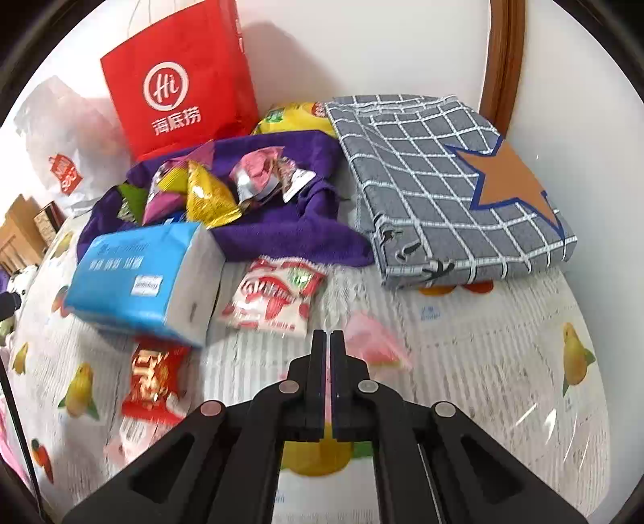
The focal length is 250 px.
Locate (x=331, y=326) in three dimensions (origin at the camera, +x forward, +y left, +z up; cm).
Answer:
(17.9, -0.3, -3.8)

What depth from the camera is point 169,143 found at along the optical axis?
308 mm

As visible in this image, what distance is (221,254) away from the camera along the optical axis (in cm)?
20.8

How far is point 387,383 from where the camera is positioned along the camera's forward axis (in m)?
0.151

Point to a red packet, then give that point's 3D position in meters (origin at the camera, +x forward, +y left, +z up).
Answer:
(155, 377), at (0.129, 0.119, -0.072)

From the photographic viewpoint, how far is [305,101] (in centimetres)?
38.0

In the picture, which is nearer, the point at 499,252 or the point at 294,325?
the point at 294,325

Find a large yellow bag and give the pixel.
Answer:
[294, 117]

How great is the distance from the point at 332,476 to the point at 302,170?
26.4 cm

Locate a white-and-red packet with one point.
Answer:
(274, 296)

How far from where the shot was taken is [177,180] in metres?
0.212

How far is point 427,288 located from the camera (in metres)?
0.194

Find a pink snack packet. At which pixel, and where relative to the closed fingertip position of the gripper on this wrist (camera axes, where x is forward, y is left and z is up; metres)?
(374, 341), offset (0.035, -0.032, -0.010)

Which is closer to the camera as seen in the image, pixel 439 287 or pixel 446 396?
pixel 446 396

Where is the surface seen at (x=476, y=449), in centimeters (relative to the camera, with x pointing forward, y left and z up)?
(4.8, -4.3, -5.1)

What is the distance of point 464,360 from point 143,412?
9.26 inches

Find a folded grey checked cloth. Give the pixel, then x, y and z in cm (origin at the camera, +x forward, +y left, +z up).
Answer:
(443, 177), at (25.0, -13.4, 11.1)

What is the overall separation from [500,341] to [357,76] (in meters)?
0.462

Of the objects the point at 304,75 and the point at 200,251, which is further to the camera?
the point at 304,75

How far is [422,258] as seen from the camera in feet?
0.552

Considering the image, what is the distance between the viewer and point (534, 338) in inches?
6.15

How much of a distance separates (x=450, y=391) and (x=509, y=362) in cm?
6.0
